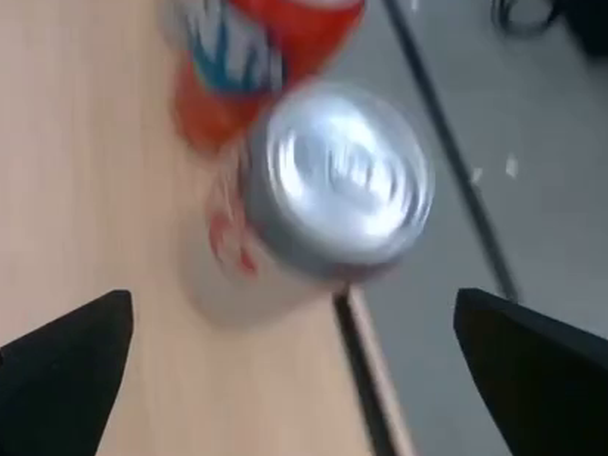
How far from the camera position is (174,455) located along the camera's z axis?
0.699 ft

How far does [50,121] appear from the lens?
0.234m

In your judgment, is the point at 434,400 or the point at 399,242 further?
the point at 434,400

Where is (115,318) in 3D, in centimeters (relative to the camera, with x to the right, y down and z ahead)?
(-3.7, 1.8, 9.2)

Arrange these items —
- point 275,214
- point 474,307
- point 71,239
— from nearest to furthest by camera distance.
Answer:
point 474,307, point 275,214, point 71,239

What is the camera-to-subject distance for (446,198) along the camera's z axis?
1.527m

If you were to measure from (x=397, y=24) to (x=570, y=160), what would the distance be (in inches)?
30.68

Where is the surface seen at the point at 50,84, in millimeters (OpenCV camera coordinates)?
(-134, -76, 239)

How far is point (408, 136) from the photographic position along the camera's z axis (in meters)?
0.156

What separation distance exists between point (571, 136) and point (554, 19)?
520mm

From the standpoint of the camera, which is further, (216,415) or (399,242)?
(216,415)

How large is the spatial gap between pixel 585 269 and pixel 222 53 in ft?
5.788

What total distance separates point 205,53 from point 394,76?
4.962ft

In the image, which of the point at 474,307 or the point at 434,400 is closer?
the point at 474,307

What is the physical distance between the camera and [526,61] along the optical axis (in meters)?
1.866

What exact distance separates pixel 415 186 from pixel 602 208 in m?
1.909

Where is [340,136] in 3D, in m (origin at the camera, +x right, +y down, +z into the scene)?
(0.011, -0.028, 0.147)

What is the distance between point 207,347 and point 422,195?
134 mm

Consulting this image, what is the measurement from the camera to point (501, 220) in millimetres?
1583

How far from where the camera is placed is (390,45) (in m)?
1.639

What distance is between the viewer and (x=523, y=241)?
1593 mm

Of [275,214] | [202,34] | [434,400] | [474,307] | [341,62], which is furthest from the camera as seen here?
[341,62]

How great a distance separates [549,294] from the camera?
1.570 m
